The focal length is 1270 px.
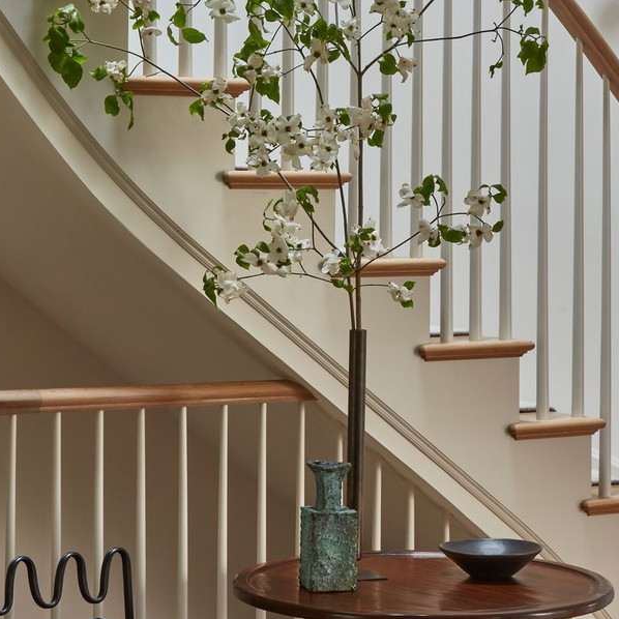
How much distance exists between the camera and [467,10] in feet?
13.5

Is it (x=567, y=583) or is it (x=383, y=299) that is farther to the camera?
(x=383, y=299)

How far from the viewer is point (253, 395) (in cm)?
275

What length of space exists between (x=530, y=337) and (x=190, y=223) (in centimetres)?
182

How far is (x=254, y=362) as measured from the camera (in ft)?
9.81

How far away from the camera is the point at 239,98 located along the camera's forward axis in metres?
2.84

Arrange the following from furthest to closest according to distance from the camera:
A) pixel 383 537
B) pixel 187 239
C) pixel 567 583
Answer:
pixel 383 537, pixel 187 239, pixel 567 583

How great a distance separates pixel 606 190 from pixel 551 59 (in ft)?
3.93

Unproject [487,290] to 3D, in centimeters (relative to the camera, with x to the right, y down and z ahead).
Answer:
(58, -6, 414)

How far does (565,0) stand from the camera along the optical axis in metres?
2.92

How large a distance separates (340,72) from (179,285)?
1599 millimetres

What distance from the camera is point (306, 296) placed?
272 centimetres

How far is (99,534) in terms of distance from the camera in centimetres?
265

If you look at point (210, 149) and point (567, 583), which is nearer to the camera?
point (567, 583)

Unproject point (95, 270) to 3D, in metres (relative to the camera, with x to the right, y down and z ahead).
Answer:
(-0.50, -0.09, 3.02)

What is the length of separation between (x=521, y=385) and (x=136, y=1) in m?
2.32

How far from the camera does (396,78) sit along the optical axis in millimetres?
3985

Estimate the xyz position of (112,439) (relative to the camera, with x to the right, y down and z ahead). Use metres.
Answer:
(-0.57, 0.38, 3.70)

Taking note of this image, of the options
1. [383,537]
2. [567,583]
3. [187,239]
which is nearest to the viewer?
[567,583]

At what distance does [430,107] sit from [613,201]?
692mm

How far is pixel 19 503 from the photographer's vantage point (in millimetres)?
3579

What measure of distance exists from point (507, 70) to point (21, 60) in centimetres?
104

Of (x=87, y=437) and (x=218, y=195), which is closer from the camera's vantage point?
(x=218, y=195)
